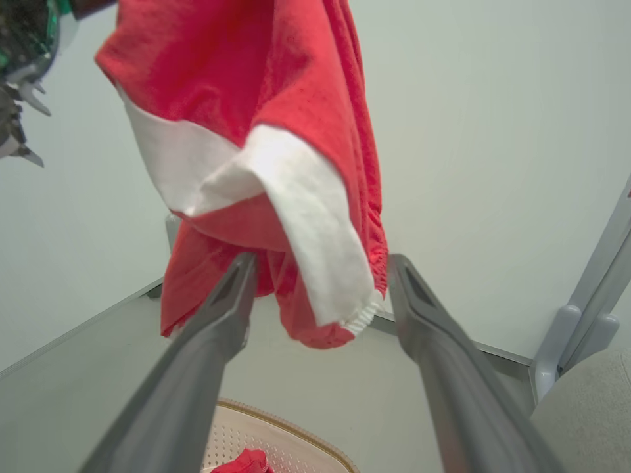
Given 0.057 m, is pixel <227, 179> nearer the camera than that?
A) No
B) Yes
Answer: A) No
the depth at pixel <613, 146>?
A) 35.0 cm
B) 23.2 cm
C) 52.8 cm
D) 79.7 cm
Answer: C) 52.8 cm
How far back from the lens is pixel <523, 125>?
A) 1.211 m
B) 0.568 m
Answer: B) 0.568 m
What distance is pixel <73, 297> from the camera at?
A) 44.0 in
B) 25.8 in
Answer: B) 25.8 in
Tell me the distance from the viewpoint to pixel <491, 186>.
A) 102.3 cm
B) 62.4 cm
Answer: B) 62.4 cm
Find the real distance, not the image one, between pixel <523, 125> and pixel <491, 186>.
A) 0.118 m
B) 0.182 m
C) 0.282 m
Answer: A) 0.118 m
